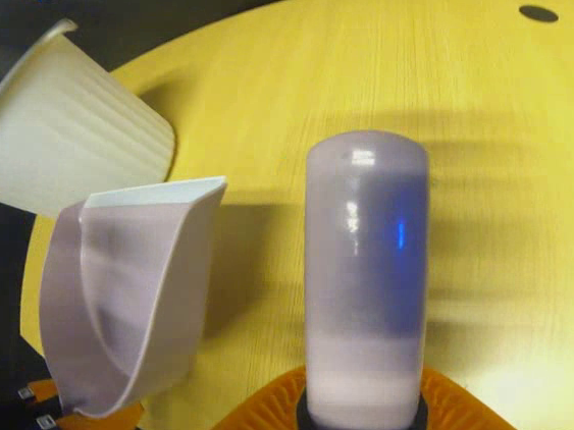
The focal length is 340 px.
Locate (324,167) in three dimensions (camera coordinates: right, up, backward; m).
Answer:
(0.010, 0.015, -0.094)

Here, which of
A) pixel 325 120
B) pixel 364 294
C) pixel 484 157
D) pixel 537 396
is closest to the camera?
pixel 364 294

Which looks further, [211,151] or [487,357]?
[211,151]

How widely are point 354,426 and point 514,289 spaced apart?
5.10 inches

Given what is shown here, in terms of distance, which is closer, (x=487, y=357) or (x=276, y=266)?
(x=487, y=357)

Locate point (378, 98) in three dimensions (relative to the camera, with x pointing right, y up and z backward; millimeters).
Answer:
(68, 107, -245)

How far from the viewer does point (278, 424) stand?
0.09 m

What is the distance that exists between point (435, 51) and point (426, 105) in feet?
0.25

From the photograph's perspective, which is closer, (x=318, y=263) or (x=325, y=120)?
(x=318, y=263)

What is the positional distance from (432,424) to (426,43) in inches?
12.45

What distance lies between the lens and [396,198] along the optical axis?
0.09 m

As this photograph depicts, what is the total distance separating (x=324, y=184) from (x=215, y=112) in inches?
10.95

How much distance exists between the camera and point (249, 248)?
9.52 inches

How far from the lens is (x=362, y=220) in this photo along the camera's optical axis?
0.09m

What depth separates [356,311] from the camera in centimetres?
8.4

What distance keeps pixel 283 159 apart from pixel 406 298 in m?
0.19

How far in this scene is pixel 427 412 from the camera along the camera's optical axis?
0.08 metres

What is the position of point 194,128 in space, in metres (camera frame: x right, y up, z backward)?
(-0.099, 0.105, -0.339)

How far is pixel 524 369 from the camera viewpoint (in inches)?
5.08

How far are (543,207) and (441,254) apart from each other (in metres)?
0.07

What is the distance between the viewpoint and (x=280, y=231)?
0.770 feet

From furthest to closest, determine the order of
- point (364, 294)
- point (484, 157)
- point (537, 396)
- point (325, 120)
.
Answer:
1. point (325, 120)
2. point (484, 157)
3. point (537, 396)
4. point (364, 294)

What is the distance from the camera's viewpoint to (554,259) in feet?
0.47
